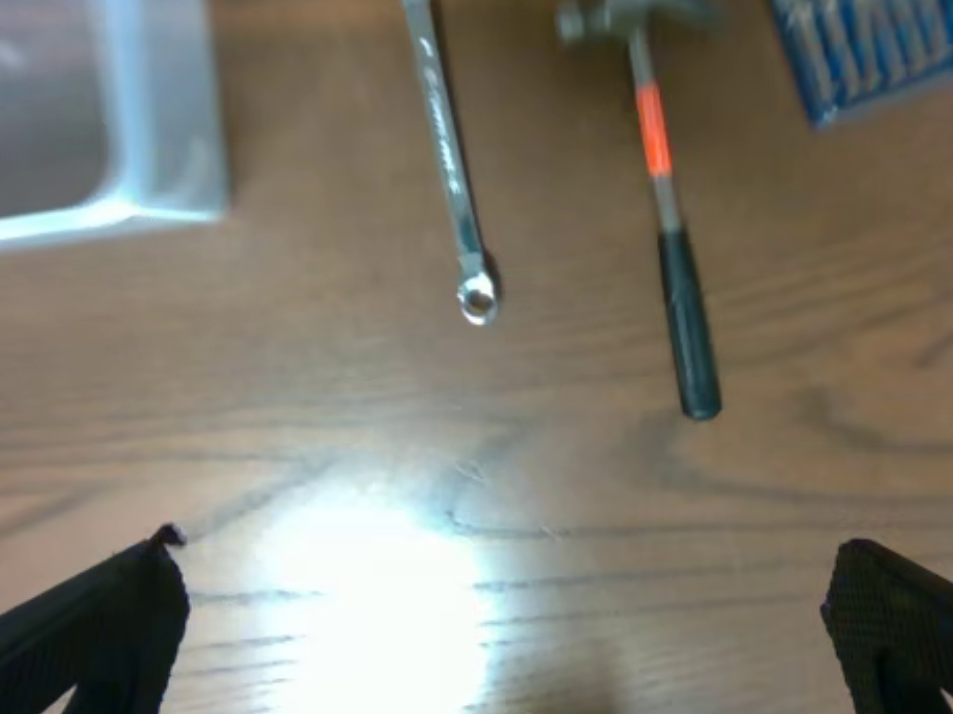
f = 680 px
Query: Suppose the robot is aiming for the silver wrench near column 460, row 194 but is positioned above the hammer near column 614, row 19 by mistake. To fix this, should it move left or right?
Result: Left
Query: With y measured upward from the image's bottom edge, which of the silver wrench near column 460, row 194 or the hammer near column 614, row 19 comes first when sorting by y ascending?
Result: The silver wrench
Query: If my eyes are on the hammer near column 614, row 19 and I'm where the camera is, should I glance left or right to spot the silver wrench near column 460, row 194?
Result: Left
